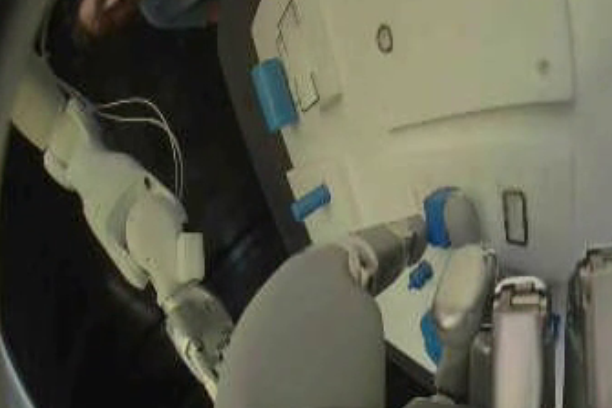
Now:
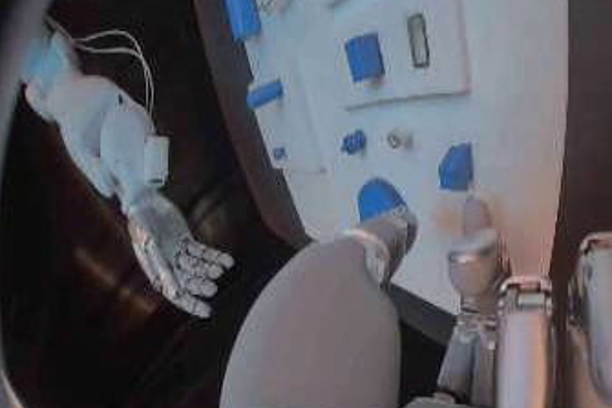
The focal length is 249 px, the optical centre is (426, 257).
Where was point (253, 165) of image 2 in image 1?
[291, 236]
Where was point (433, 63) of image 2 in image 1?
[533, 244]
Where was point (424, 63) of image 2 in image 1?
[521, 241]
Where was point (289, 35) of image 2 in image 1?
[335, 141]
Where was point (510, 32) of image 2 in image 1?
out of view
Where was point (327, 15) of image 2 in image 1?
[387, 138]
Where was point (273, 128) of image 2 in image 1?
[318, 224]
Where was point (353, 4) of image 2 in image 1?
[423, 138]
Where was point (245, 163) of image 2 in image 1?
[283, 231]
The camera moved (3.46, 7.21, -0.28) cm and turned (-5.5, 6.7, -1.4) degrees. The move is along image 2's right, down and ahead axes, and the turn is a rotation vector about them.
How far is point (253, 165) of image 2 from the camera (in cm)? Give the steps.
Match in image 1: (291, 236)
Lens distortion: too large to triangulate
Depth ≈ 45.5 cm
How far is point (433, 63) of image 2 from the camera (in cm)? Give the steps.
Match in image 1: (533, 244)
Lens distortion: too large to triangulate
Depth ≈ 12.4 cm
